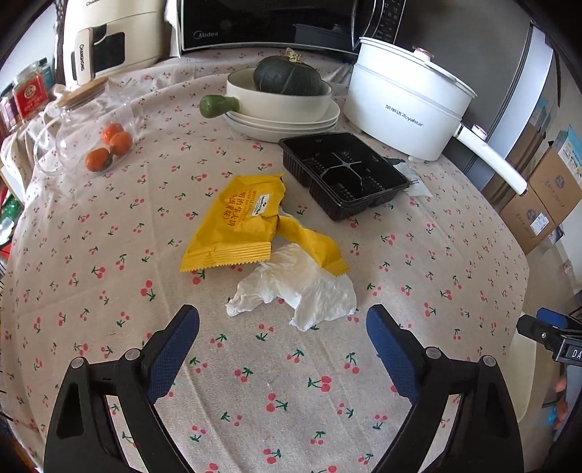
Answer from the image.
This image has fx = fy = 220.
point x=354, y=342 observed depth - 155mm.
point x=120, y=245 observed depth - 172mm.
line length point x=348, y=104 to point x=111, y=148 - 398mm.
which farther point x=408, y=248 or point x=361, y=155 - Point x=361, y=155.
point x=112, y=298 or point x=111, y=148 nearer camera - Point x=112, y=298.
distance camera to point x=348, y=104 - 336mm.
